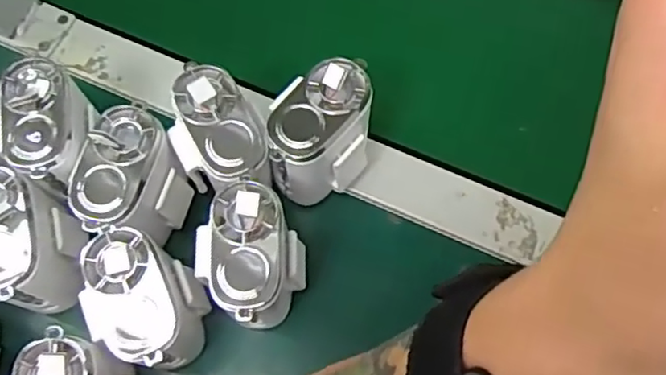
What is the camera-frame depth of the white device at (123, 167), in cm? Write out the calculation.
Opposite edges: (134, 105), (135, 229)
Physical span across the line of sight: about 7.3 cm
Span in the image = sqrt((135 - 134)^2 + (229 - 105)^2) = 124 px
Focal length: about 640 px
Depth = focal length * physical span / span in the image = 640 * 7.3 / 124 = 37.7 cm
